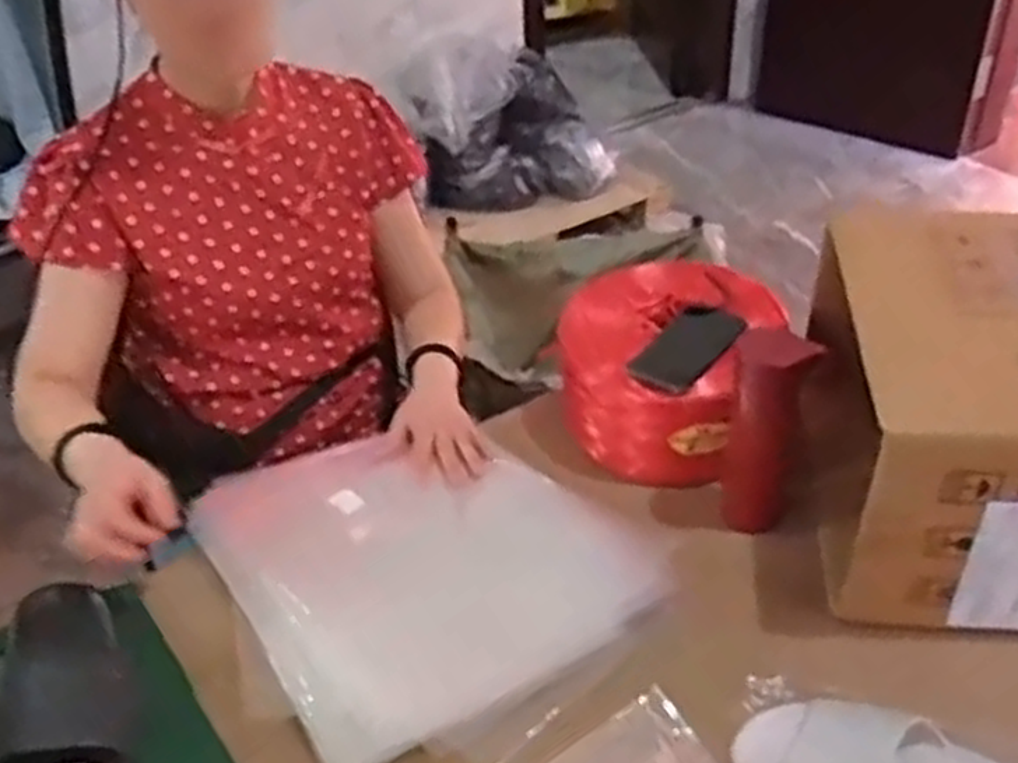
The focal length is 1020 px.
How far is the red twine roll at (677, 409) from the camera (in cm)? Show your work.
Endpoints: (556, 329), (788, 327)
Actual size ≈ 26.7 cm
Apparent size = sqrt((788 - 556)^2 + (329 - 327)^2) = 232 px
Depth = focal length * actual size / apparent size = 1020 * 26.7 / 232 = 117.4 cm
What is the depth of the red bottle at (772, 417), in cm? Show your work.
Endpoints: (785, 327), (734, 530)
Actual size ≈ 21.0 cm
Apparent size = sqrt((785 - 734)^2 + (530 - 327)^2) = 209 px
Depth = focal length * actual size / apparent size = 1020 * 21.0 / 209 = 102.5 cm
